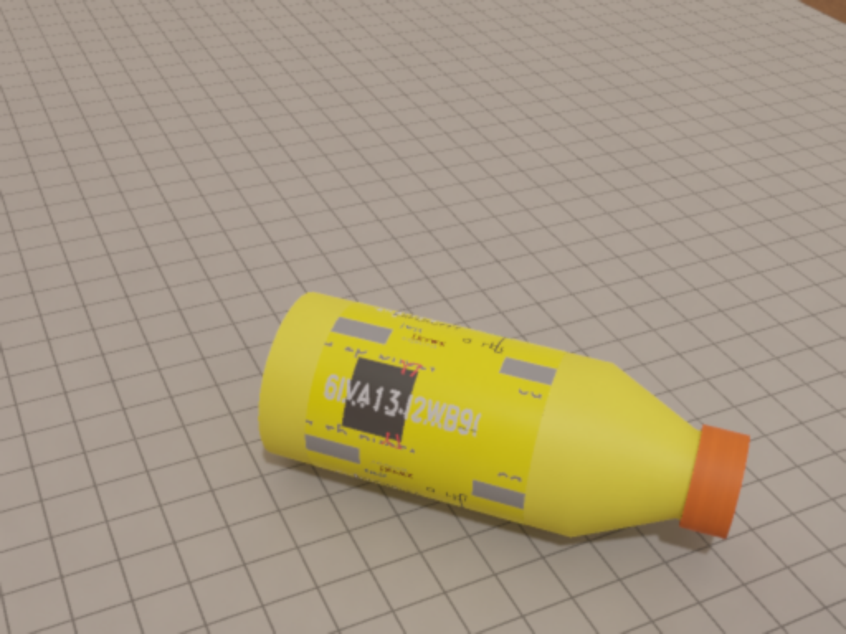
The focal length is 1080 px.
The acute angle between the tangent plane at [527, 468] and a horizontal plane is 69 deg.
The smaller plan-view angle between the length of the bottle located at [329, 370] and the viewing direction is 72 deg.
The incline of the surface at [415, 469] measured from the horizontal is 87 deg.
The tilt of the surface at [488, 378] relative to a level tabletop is 21 deg.
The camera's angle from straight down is 54 deg.
